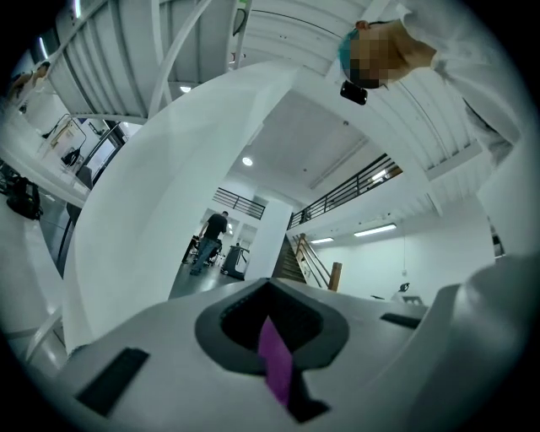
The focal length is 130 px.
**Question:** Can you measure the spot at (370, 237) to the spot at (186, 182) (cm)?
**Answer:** 406.8 cm.

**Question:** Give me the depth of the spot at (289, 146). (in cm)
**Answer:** 499.1 cm.

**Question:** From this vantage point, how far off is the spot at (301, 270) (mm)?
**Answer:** 3389 mm.

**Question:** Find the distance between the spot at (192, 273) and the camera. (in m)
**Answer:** 2.458 m.

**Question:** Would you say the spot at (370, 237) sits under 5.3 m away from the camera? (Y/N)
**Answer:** Y.

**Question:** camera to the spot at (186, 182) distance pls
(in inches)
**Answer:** 10.0 in.

